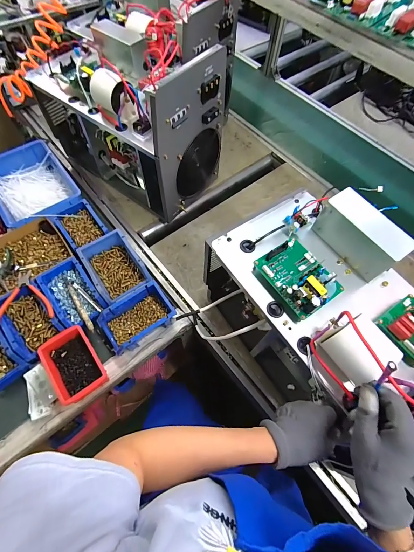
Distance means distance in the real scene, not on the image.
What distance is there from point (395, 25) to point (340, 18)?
0.130 metres

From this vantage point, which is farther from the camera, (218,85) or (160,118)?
(218,85)

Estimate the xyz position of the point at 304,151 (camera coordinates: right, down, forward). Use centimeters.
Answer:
(36.8, -47.0, 101.0)

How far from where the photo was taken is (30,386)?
57.8cm

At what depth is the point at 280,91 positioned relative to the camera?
120.5cm

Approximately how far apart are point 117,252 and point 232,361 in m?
0.416

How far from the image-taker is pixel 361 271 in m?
0.484

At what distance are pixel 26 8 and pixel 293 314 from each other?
4.292ft

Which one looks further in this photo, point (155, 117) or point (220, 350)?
point (220, 350)

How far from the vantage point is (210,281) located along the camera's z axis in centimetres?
67.1

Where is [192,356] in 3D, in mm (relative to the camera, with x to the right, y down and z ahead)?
(-60, 327, 1087)

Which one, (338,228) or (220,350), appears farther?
(220,350)

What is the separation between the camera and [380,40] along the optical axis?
2.011 ft

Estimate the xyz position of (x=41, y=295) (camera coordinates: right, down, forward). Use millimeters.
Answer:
(-384, 46, 620)

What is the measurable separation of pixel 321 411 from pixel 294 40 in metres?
1.954

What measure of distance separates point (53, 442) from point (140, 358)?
0.493 meters

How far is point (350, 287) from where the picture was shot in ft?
1.687

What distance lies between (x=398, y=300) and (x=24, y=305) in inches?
30.86

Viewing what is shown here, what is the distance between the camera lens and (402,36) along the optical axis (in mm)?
596

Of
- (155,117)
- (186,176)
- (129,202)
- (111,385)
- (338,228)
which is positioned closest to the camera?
(338,228)

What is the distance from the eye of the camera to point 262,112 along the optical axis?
3.719 ft

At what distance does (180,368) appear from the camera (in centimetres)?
108.2

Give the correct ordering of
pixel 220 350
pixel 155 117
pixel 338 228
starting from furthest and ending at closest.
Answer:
1. pixel 220 350
2. pixel 155 117
3. pixel 338 228
